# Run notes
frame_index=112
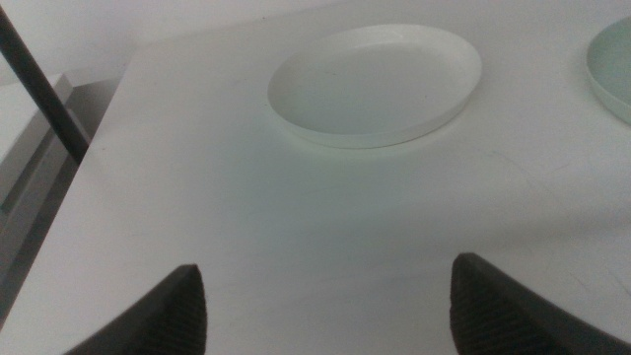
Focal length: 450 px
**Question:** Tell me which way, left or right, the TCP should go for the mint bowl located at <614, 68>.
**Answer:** right

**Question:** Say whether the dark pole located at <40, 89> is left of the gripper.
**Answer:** yes

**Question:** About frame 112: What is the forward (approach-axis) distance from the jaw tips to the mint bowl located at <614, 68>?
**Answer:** about 10.9 in

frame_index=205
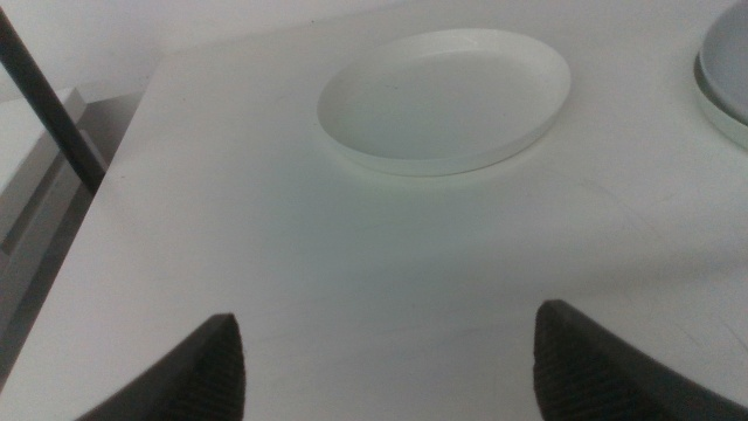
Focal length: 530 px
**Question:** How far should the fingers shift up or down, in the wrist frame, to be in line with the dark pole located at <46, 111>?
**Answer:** 0.1 in up

